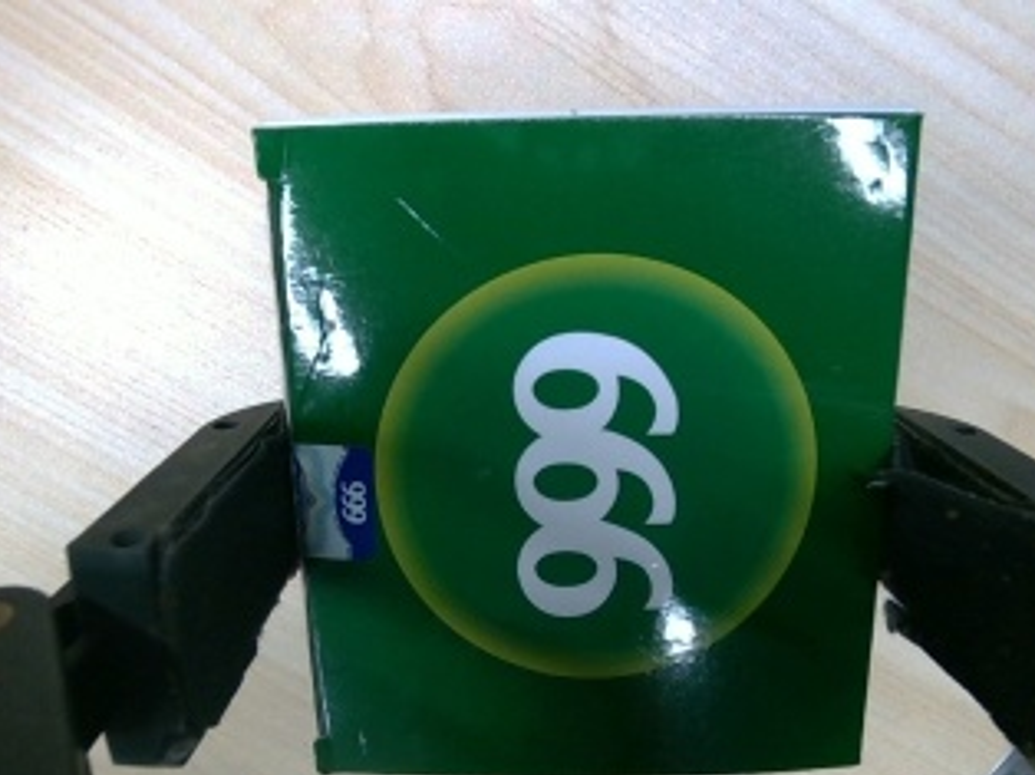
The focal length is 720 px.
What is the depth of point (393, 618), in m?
0.081
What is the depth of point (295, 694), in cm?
18.3
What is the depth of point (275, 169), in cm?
7.0
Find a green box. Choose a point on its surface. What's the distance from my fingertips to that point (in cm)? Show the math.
Where the fingertips would meet: at (573, 436), depth ≈ 11.2 cm
Green box: at (591, 291), depth ≈ 7.2 cm
Ahead = object depth − fingertip depth = 7.2 − 11.2 = -4.0 cm
Right of the fingertips ≈ -0.1 cm
Down from the fingertips ≈ -1.7 cm
Total distance = √(ahead² + right² + down²) = √((-4.0)² + (-0.1)² + (-1.7)²) = 4.3 cm
